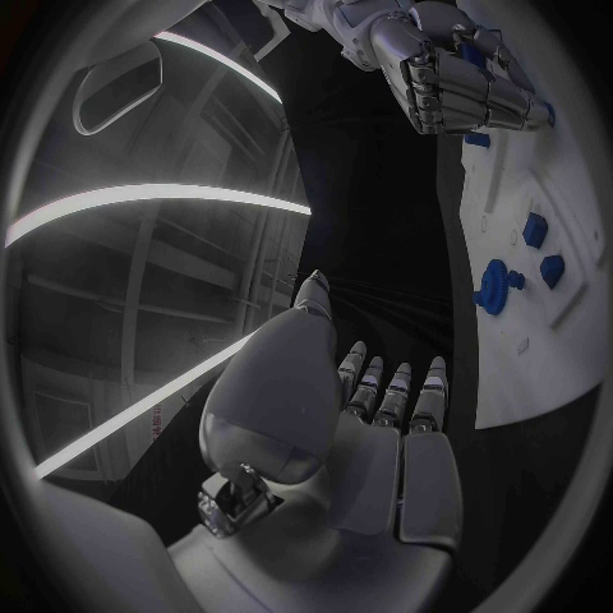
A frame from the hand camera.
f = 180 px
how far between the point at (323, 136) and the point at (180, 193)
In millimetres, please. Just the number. 1158
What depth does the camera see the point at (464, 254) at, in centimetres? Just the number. 29.5
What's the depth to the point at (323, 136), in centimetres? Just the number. 98.8
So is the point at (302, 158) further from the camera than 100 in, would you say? no
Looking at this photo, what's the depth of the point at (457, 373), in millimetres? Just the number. 286
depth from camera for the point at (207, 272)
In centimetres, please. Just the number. 189.4
